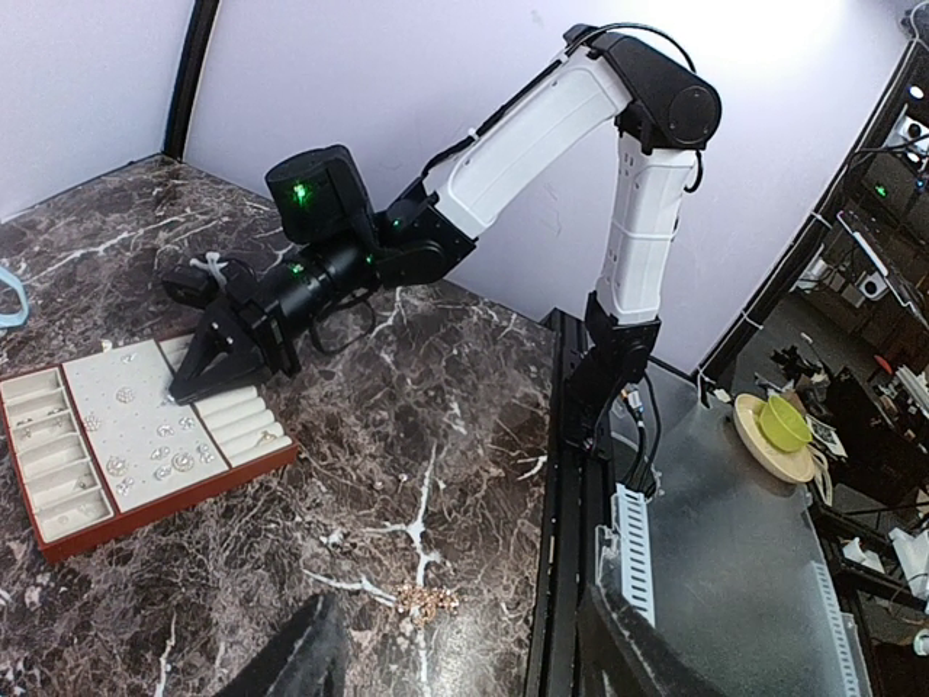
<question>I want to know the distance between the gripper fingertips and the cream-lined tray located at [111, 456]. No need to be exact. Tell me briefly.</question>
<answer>Something like 310 mm.</answer>
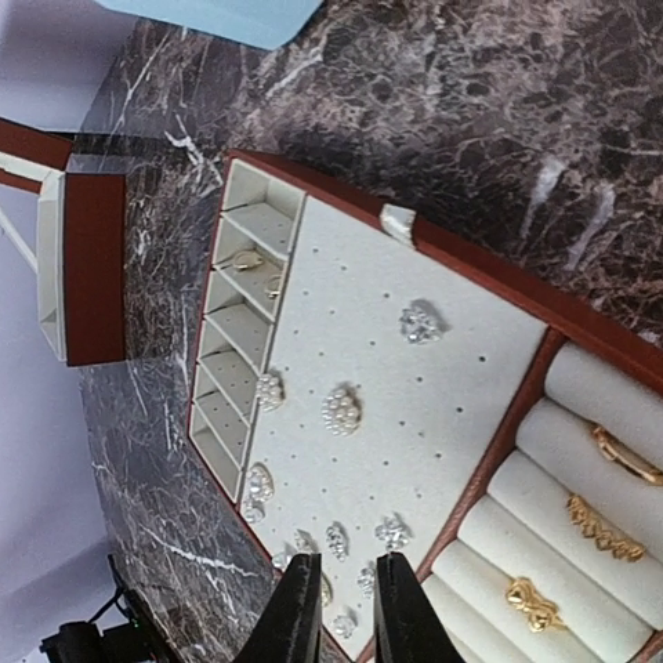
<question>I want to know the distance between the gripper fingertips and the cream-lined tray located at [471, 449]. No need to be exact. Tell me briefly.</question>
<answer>Something like 41 mm.</answer>
